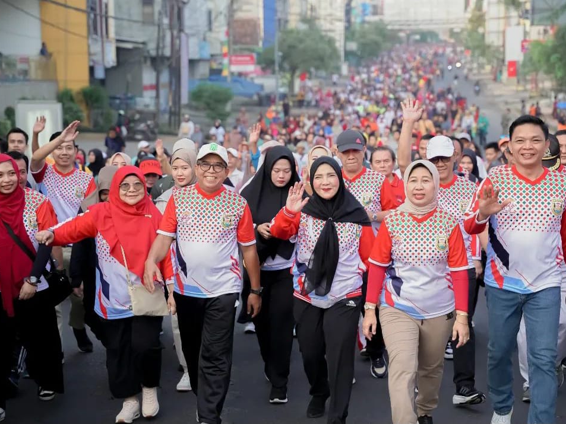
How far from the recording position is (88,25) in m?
37.9

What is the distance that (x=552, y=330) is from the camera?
5.40 meters

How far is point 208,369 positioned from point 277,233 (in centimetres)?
107

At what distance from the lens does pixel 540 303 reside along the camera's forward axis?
5.42 meters

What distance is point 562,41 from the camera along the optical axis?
34.6 meters

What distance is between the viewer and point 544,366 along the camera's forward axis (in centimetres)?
535

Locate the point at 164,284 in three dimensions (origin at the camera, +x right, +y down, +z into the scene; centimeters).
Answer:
(-83, 50, 616)

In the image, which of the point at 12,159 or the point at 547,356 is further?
the point at 12,159

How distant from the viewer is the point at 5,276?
6293mm

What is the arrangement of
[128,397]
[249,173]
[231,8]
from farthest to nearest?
[231,8] > [249,173] > [128,397]

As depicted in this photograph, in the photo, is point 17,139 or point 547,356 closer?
point 547,356

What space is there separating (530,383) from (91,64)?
35691 mm

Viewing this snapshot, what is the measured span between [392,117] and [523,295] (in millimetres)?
38983

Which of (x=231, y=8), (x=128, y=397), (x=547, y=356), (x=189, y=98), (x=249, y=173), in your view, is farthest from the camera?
(x=231, y=8)

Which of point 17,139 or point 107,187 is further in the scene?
point 17,139

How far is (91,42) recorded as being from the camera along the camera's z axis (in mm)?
38601

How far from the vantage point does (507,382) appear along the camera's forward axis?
575cm

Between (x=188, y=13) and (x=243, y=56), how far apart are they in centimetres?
423

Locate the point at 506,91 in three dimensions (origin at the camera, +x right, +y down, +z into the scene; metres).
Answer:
(18.56, -10.02, 73.29)

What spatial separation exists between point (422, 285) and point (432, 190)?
0.59 meters

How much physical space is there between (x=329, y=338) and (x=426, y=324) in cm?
72

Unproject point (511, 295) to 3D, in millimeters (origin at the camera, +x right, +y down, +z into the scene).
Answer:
(1432, 524, 5523)

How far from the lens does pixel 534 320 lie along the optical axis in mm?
5447
